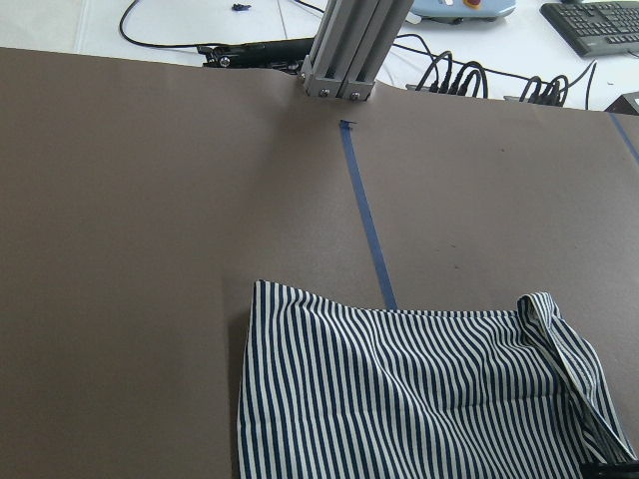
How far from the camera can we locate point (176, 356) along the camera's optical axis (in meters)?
0.296

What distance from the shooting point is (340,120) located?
44.7 centimetres

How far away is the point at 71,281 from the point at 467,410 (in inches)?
11.23

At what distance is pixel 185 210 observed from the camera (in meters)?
0.350

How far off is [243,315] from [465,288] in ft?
0.627

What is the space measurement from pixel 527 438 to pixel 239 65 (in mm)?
459

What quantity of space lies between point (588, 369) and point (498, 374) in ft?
0.268

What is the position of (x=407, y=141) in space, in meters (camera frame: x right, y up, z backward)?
(0.088, 0.101, -0.462)

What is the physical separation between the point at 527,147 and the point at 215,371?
416 millimetres

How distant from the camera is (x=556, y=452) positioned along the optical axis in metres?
0.335

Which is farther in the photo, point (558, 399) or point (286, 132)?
point (286, 132)

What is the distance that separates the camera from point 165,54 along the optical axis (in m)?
0.564

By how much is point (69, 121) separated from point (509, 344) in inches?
15.19

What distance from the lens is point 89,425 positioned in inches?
10.35

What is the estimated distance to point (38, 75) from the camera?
369 mm

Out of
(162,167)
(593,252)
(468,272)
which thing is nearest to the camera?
(162,167)

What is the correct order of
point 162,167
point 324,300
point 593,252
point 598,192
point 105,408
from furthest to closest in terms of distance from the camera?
point 598,192 → point 593,252 → point 162,167 → point 324,300 → point 105,408

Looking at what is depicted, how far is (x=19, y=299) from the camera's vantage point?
0.932 ft

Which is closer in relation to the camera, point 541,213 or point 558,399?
point 558,399

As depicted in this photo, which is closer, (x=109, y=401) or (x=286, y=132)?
(x=109, y=401)

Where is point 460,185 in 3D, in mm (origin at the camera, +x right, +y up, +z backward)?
(138, 56, -454)

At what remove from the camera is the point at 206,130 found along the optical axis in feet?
1.288

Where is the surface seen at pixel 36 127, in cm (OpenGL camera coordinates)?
(-21.2, 8.6, -34.6)
